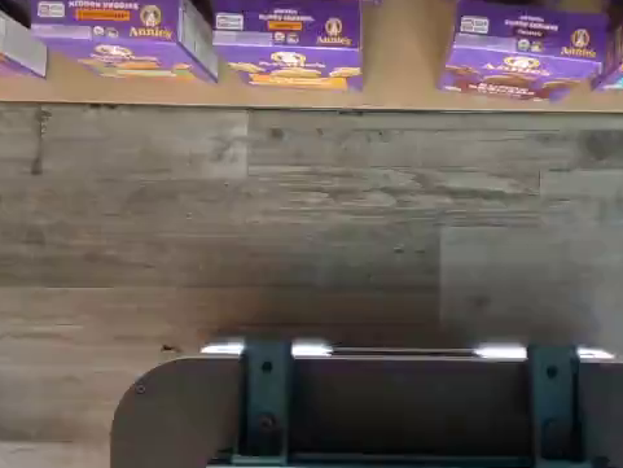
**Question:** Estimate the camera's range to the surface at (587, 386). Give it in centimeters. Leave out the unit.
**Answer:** 63.2

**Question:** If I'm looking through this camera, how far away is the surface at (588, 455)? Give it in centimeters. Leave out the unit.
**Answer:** 62.4

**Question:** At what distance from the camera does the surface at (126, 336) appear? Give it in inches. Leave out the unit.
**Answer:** 39.6

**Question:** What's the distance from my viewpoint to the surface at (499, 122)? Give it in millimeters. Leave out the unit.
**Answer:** 969

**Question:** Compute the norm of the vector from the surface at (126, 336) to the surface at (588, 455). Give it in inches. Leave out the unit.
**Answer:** 23.6

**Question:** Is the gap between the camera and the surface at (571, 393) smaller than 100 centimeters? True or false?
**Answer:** true

